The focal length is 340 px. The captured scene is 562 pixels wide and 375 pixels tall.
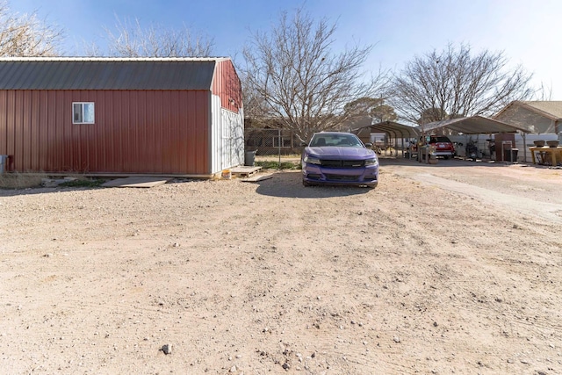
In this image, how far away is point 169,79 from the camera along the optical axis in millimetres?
11125

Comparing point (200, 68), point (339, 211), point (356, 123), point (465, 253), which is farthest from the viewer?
point (356, 123)

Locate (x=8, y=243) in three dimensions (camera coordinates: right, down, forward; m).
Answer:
(-3.71, 0.76, 4.66)

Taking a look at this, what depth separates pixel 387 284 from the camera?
342 centimetres

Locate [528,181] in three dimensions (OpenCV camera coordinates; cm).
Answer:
(822, -20, 1139)

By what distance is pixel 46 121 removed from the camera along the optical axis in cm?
1126

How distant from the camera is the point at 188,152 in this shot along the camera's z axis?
11.3 metres

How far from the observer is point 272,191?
9.21 metres

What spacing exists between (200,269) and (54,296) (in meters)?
1.37

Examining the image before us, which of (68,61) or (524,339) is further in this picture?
(68,61)

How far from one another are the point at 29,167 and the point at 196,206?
26.3ft

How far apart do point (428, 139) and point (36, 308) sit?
2201 cm

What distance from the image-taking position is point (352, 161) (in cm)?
874

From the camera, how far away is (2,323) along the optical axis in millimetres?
2654

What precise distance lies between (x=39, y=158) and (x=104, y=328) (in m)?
11.3

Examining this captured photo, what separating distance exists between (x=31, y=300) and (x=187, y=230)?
2512 mm

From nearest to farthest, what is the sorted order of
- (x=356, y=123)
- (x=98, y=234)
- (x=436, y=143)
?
(x=98, y=234)
(x=356, y=123)
(x=436, y=143)

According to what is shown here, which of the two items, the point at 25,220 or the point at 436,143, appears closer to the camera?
the point at 25,220

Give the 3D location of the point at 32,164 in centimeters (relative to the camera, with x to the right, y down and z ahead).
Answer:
(-832, -77, 1148)

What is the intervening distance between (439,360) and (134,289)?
8.76ft

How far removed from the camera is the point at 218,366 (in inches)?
87.3

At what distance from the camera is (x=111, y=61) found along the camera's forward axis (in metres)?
11.5

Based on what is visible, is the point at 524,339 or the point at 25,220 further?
the point at 25,220
